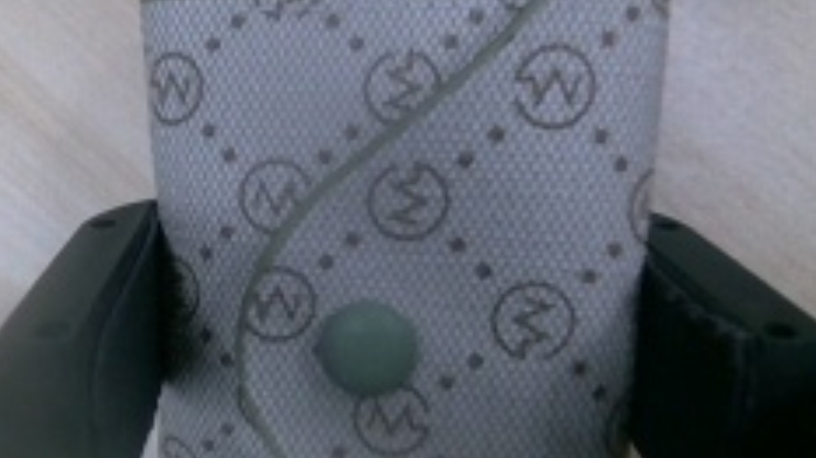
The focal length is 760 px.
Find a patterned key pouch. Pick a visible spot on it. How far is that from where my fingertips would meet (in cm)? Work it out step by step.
Where the fingertips would meet: at (367, 253), depth ~ 11.2 cm
Patterned key pouch: at (408, 110), depth ~ 7.1 cm
Forward = object depth - fingertip depth = 7.1 - 11.2 = -4.1 cm
Right of the fingertips ~ 0.1 cm
Down from the fingertips ~ -1.6 cm
Distance = sqrt(forward**2 + right**2 + down**2) = sqrt((-4.1)**2 + 0.1**2 + (-1.6)**2) = 4.4 cm
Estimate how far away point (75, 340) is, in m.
0.07
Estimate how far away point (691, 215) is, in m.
0.11
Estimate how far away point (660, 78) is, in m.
0.07
